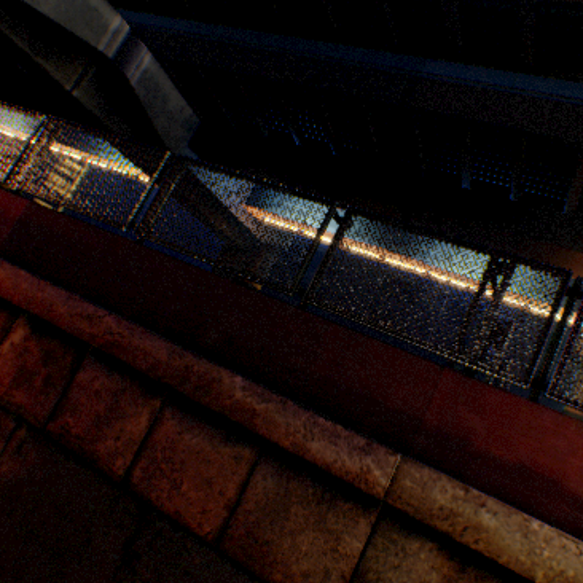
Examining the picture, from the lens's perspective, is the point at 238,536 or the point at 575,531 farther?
the point at 238,536

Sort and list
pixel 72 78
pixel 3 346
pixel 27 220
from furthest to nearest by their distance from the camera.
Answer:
pixel 72 78
pixel 27 220
pixel 3 346

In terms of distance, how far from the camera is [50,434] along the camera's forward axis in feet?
18.6

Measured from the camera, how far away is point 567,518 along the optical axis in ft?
12.3

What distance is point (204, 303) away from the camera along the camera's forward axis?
18.9 ft

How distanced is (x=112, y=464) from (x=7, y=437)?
1501 mm

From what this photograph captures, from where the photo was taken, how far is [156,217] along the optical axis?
683cm

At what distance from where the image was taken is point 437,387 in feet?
14.7

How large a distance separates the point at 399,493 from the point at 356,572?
754 millimetres

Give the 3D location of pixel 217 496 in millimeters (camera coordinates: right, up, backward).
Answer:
(-655, -1893, -4716)

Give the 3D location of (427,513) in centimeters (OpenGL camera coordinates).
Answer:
(107, -174, -383)

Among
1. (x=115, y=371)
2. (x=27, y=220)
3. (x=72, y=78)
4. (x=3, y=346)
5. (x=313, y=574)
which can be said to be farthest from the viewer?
(x=72, y=78)

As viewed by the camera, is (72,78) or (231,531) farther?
(72,78)

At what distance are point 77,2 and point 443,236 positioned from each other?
17.2m

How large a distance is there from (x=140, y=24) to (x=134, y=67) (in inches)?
114

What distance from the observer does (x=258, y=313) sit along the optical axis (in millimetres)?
5459

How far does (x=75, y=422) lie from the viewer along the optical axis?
560 centimetres

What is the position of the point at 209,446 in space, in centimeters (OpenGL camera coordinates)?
(-75, -149, -492)

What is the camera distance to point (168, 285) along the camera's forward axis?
6036 mm

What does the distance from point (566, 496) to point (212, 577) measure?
3089 mm

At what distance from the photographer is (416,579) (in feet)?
12.6

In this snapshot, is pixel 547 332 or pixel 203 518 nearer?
pixel 547 332

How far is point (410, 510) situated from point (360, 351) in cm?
154
